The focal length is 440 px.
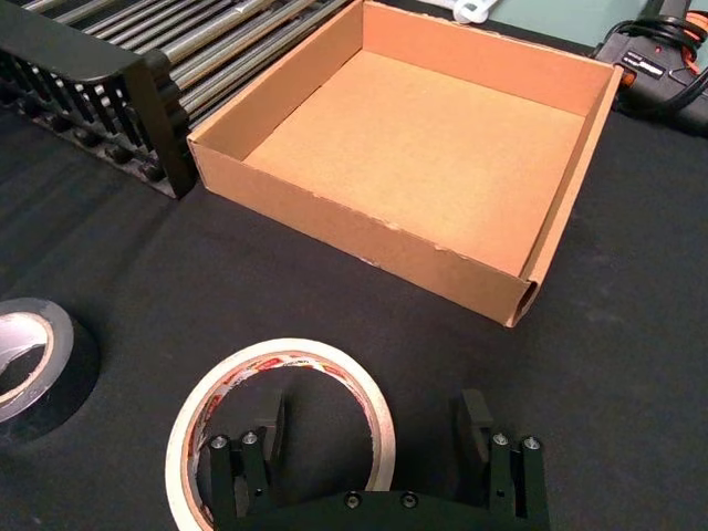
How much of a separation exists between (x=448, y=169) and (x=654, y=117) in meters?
0.160

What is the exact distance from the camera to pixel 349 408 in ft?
0.630

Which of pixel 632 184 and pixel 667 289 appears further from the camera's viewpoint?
pixel 632 184

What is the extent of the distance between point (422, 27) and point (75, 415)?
1.093 feet

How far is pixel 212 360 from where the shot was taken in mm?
206

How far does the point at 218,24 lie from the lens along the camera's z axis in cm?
24.0

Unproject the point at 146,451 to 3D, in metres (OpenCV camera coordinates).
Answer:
(-0.088, 0.076, 0.182)

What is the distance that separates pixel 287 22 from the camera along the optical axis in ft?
0.964

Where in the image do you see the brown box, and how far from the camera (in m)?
(354, 227), 0.219 m

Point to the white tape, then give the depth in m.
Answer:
(276, 353), 0.201 m

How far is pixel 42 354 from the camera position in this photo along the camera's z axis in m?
0.205

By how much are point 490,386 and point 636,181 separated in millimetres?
177

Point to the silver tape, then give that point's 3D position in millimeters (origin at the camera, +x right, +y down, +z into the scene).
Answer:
[21, 333], at (-154, 28, 198)

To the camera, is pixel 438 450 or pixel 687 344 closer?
pixel 438 450

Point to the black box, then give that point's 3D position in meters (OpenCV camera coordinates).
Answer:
[111, 79], at (-0.111, -0.087, 0.195)

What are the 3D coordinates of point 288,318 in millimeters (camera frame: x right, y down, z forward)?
(-34, 23, 219)

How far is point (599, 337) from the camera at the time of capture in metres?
0.211

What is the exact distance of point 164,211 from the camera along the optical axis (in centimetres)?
26.1

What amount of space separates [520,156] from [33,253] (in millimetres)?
301

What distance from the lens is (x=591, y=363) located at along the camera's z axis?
0.667ft

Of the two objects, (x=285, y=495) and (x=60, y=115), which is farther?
(x=60, y=115)
